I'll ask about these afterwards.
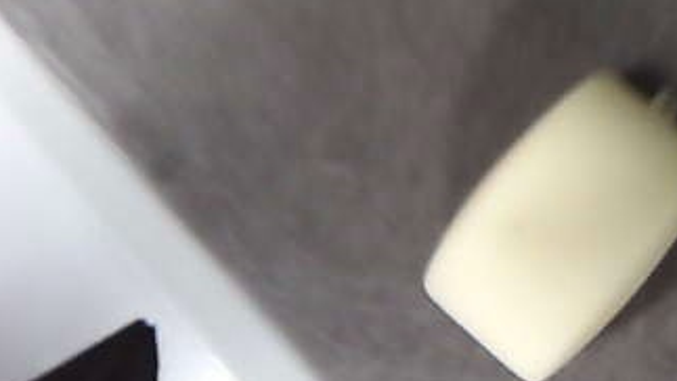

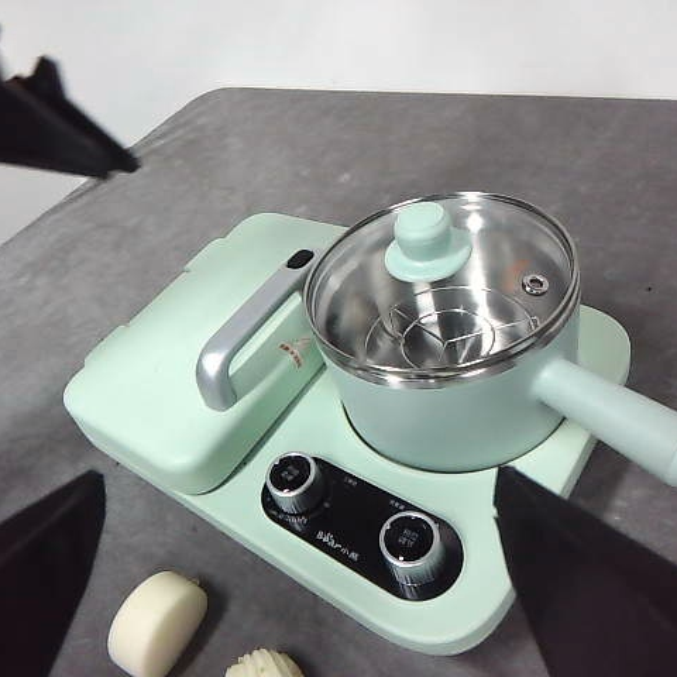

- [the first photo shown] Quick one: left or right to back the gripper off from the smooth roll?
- left
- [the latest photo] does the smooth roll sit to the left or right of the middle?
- left
